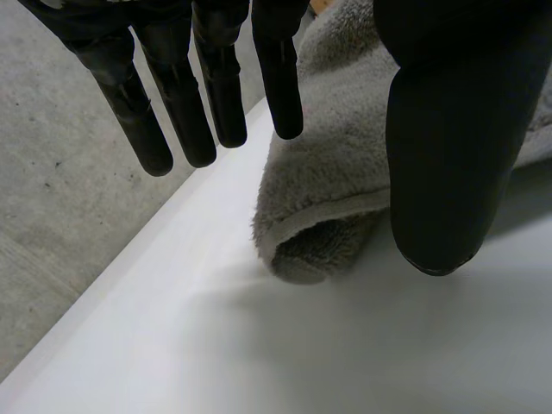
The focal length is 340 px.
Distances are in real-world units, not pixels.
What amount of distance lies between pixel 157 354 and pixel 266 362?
0.124m

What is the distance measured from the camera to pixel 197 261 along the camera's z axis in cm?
37.7

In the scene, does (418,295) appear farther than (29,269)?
No

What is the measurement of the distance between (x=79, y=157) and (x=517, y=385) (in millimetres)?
625

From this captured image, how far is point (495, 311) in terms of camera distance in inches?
5.85

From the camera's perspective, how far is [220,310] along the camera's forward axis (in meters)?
0.281

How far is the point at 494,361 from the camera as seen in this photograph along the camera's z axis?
13.6 centimetres

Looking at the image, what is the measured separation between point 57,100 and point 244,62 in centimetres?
50.5

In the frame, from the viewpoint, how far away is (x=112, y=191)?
0.588m

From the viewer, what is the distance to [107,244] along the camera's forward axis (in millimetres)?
560

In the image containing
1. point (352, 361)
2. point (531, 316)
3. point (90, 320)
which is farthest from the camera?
point (90, 320)

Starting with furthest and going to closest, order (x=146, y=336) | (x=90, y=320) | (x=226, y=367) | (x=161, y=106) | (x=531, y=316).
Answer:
(x=161, y=106) → (x=90, y=320) → (x=146, y=336) → (x=226, y=367) → (x=531, y=316)

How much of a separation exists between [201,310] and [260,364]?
0.104 meters

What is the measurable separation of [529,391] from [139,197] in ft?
2.000

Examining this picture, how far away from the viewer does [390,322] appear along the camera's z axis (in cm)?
17.7

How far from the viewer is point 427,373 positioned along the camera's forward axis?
147mm

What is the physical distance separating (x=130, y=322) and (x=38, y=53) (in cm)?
49.2

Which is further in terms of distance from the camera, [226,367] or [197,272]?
[197,272]

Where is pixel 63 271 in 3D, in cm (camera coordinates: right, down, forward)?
(-32.2, 9.3, 50.6)

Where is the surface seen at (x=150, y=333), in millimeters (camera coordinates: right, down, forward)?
(-119, 117, 318)

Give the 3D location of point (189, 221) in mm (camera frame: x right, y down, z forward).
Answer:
(-127, 17, 493)

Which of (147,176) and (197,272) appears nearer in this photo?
(197,272)

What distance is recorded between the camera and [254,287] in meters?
0.275
